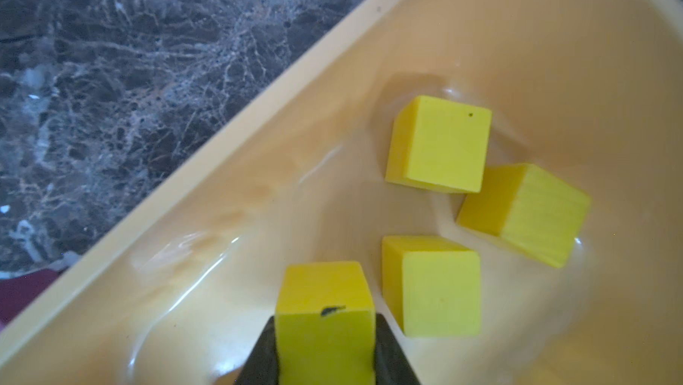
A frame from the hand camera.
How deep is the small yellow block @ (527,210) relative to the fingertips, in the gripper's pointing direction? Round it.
2 cm
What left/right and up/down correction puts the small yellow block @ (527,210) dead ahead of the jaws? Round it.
right: 8 cm, then up: 4 cm
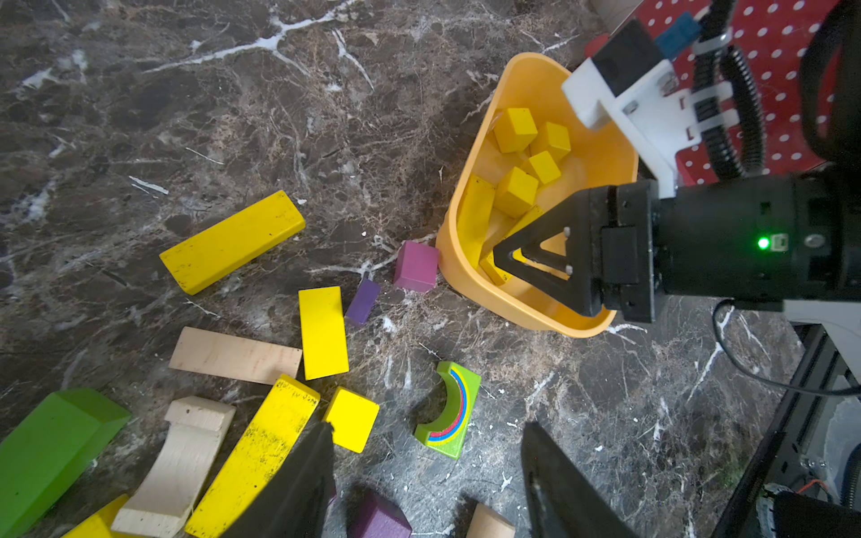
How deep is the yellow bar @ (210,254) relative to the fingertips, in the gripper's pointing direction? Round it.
13 cm
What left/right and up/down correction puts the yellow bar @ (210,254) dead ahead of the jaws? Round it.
left: 15 cm, then up: 0 cm
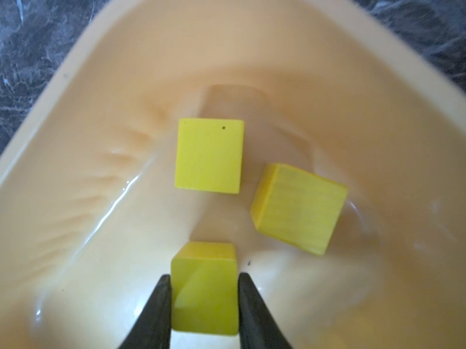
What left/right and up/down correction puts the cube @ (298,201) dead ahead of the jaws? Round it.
right: 4 cm, then up: 4 cm
